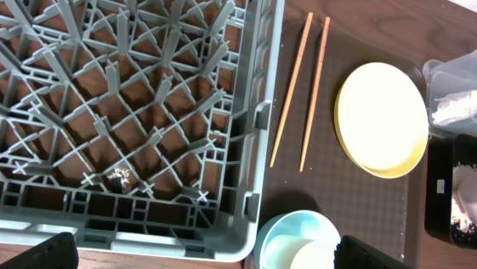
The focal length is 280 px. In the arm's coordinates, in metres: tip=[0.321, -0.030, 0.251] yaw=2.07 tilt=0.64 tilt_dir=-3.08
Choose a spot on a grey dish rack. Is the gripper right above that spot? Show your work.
Grey dish rack: at (7, 200)
Spot straight below the gripper: (143, 202)
Offset right in the image ~ -0.141 m
Offset up in the image ~ 0.003 m
Image right, in the arm's axes = (cos(yaw), sin(yaw)) = (cos(2.07), sin(2.07)) = (-0.479, 0.878)
Image up, in the arm's axes = (-sin(yaw), cos(yaw)) = (-0.878, -0.479)
Move = offset right * image right + offset up * image up = -0.141 * (-0.479, 0.878) + 0.003 * (-0.878, -0.479) = (0.065, -0.125) m
Target = tip + move = (0.321, -0.030) + (0.065, -0.125) = (0.386, -0.155) m
Distance to move = sqrt(0.065**2 + (-0.125)**2) = 0.141 m
Lined up (within 0.02 m)? 0.141 >= 0.02, so no
